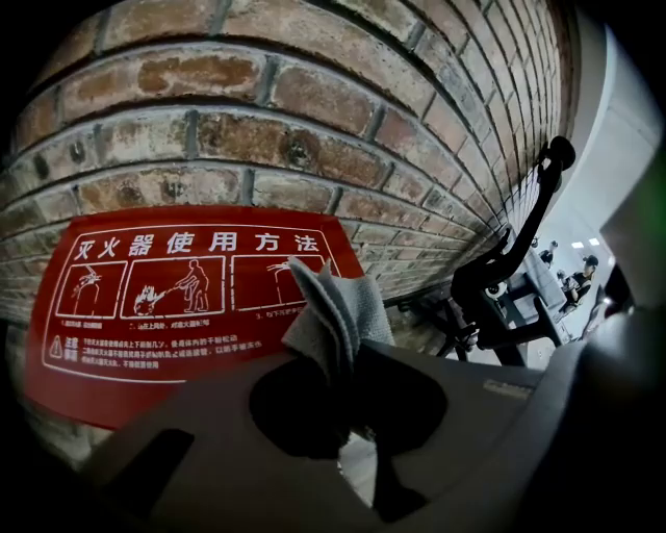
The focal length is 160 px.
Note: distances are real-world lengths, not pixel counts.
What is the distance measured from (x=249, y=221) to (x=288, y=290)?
3.35 inches

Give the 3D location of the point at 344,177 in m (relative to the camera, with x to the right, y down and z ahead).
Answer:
(0.012, -0.117, 0.194)

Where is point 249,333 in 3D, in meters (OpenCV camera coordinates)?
(-0.056, 0.045, 0.089)

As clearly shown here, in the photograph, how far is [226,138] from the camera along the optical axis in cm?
10.9

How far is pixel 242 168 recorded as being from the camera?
0.14 m

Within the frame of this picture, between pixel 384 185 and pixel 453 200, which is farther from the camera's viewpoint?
pixel 453 200

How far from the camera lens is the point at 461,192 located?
300 mm

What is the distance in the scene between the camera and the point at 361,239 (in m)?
0.32

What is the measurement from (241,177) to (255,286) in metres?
0.13

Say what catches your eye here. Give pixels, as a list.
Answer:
- cloth [339, 307]
- red lid [156, 311]

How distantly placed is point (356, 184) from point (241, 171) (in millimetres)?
148

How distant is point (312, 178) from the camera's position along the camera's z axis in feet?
0.59

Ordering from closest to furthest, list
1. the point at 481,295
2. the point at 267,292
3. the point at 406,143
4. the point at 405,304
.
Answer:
the point at 267,292 < the point at 406,143 < the point at 481,295 < the point at 405,304

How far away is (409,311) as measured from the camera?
2.935ft

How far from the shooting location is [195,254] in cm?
10.0

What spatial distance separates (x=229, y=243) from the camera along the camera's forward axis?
120 mm

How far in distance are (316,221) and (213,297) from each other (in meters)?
0.14
